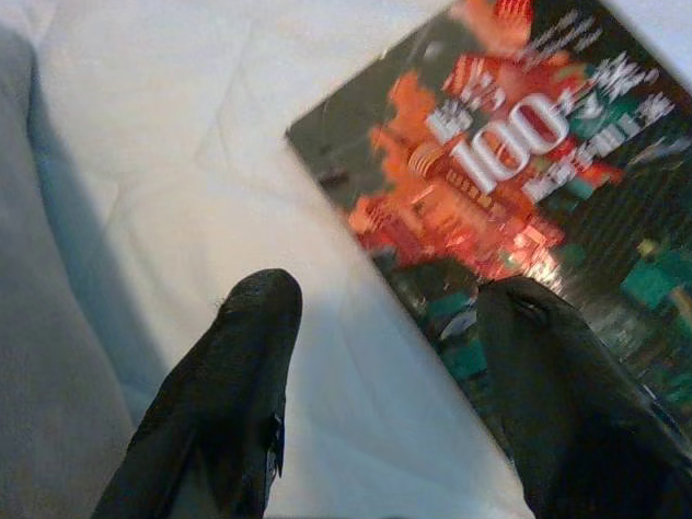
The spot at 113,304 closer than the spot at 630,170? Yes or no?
No

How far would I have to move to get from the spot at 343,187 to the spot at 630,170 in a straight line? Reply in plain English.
It comes to 118 mm.

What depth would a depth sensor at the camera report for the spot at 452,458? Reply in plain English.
Estimated at 179 mm.

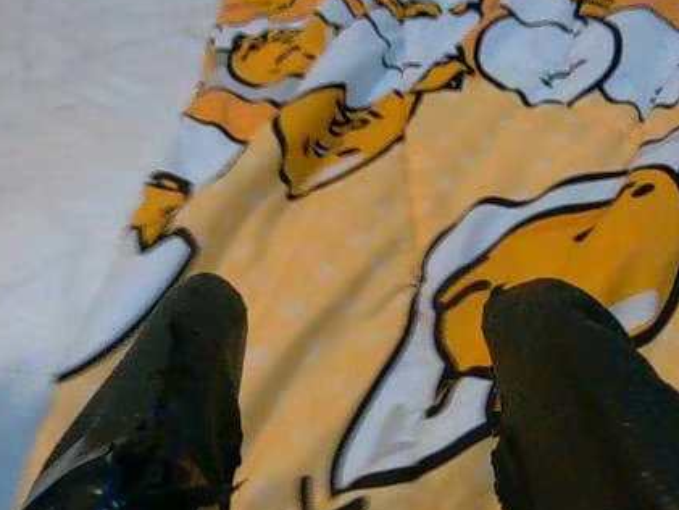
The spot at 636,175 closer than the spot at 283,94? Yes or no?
Yes

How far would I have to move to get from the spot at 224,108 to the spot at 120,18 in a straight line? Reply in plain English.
It comes to 403 mm.

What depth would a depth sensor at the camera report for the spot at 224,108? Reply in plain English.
Estimated at 503 mm.

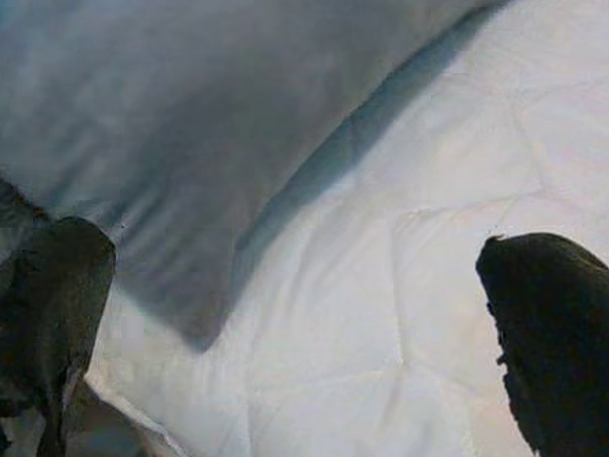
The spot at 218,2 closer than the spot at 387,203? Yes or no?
Yes

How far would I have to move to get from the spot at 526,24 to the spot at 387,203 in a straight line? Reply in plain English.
It comes to 193 mm.

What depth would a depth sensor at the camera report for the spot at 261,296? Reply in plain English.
Estimated at 341 mm.

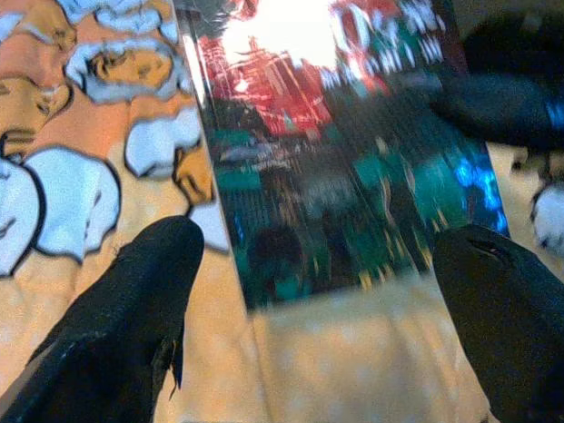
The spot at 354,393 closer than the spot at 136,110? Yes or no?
Yes

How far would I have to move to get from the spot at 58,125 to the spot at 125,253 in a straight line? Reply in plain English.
It comes to 401 mm.

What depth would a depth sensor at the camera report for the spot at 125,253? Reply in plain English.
Estimated at 79 mm.

